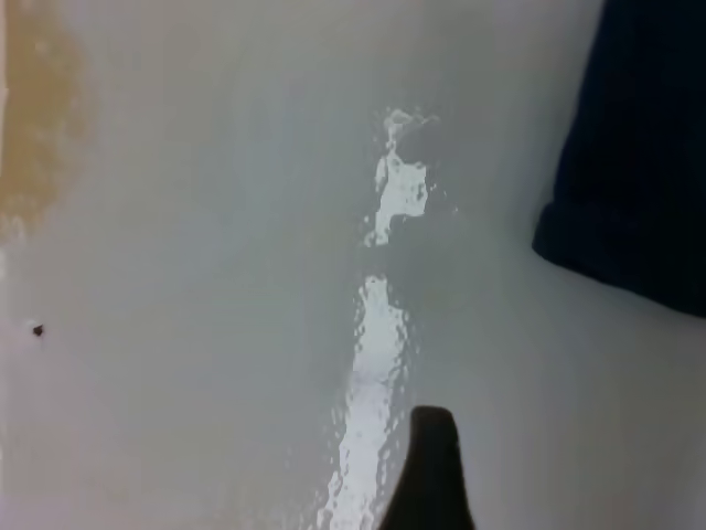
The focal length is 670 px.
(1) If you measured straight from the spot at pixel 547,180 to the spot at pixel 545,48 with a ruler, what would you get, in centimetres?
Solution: The distance from the spot at pixel 547,180 to the spot at pixel 545,48 is 4.2 centimetres.
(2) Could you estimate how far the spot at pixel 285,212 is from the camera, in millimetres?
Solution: In camera coordinates, the spot at pixel 285,212 has a depth of 228 millimetres.
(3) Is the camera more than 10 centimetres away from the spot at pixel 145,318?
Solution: Yes
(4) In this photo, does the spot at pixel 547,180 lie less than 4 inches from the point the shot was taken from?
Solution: No
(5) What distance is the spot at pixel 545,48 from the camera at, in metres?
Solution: The range from the camera to the spot at pixel 545,48 is 0.215 metres.
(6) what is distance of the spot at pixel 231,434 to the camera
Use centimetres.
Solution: From where the picture was taken, the spot at pixel 231,434 is about 23.9 centimetres away.
